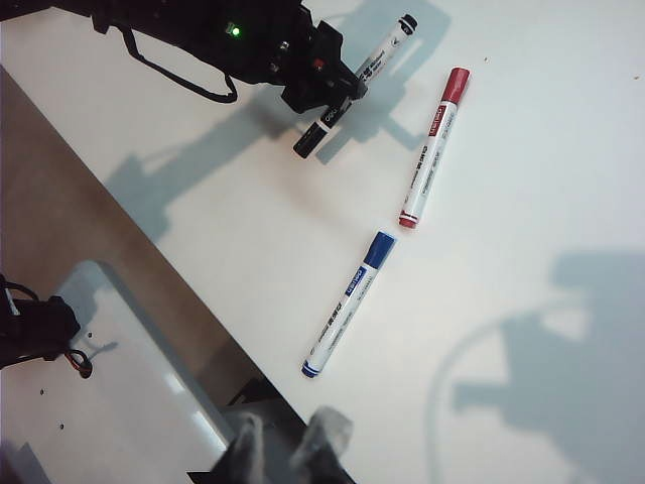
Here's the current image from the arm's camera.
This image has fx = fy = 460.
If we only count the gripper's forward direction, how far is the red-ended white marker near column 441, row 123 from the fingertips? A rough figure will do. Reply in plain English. Measured along the approach axis, the fingertips are short of the red-ended white marker near column 441, row 123 by 33 cm.
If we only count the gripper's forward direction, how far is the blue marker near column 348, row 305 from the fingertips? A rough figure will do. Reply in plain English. Measured along the approach axis, the fingertips are short of the blue marker near column 348, row 305 by 25 cm.
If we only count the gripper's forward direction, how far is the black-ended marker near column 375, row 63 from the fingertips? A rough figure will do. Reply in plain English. Measured along the approach axis, the fingertips are short of the black-ended marker near column 375, row 63 by 34 cm.
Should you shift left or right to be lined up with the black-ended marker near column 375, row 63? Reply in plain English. From the hand's current position, the black-ended marker near column 375, row 63 is to the right.
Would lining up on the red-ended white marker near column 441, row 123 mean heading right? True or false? True.
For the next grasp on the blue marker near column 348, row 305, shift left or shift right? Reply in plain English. To line up with the blue marker near column 348, row 305, the gripper must shift right.
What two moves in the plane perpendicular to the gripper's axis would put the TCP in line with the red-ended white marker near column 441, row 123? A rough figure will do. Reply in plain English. To line the gripper up with the red-ended white marker near column 441, row 123 in its own frame, it should move 10 cm right and 4 cm down.
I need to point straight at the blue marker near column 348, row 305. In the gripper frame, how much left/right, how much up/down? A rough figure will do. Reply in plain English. The sideways and vertical offset from the gripper's axis to the blue marker near column 348, row 305 is 2 cm right and 18 cm down.
